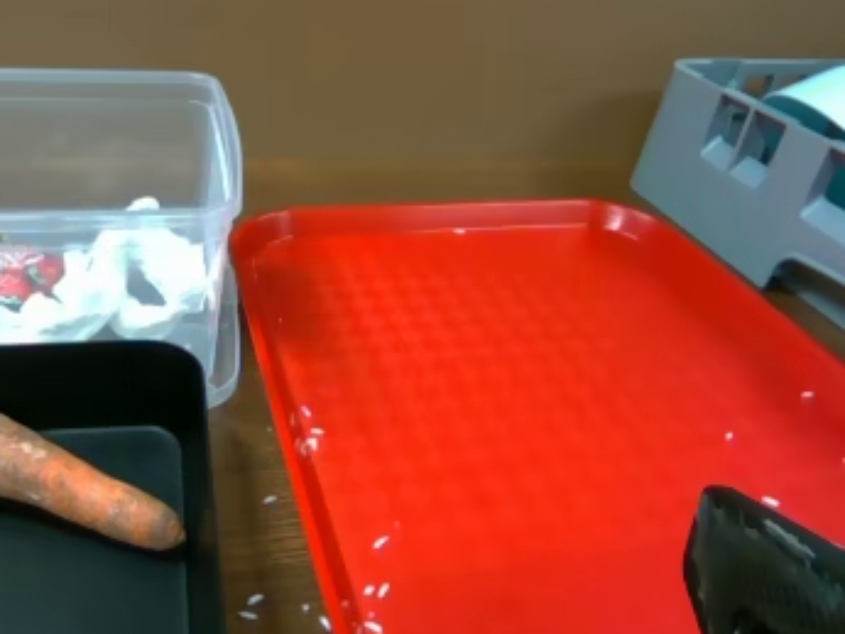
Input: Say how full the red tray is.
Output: Nearly empty, just scattered white grains
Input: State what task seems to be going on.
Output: A gripper seems to be moving or sorting food items among the containers around a tray.
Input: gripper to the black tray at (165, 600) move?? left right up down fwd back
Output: For the tool tip to get to the black tray at (165, 600), move it 4.9 cm left, 16.3 cm down and 12.5 cm forward.
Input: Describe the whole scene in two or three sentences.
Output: A large red tray lies on a dark wooden surface, with small white grains scattered on and beside it. To its left are a clear plastic container holding white and red items and a black bin with a carrot in it. A grey rack-like object stands at the upper right, and a dark gripper finger shows at the lower right.
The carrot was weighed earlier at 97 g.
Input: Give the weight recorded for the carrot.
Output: 97 g
